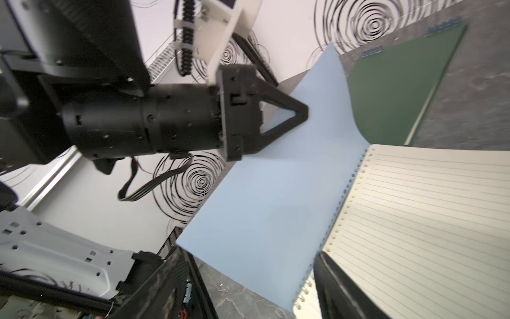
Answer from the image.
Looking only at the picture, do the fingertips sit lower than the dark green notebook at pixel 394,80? Yes.
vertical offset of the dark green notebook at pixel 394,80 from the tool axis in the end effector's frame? Move the gripper 0.061 m up.
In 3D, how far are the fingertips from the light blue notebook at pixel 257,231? Looks like 0.105 m.
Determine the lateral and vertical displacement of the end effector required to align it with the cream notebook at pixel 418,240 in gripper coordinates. Shift 0.183 m right and 0.073 m down.
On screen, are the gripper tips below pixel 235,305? No.
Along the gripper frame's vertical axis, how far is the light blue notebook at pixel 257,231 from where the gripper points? Shift 0.068 m down.
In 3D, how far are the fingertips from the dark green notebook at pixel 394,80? Looks like 0.424 m.
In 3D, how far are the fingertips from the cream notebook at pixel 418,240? Looks like 0.211 m.
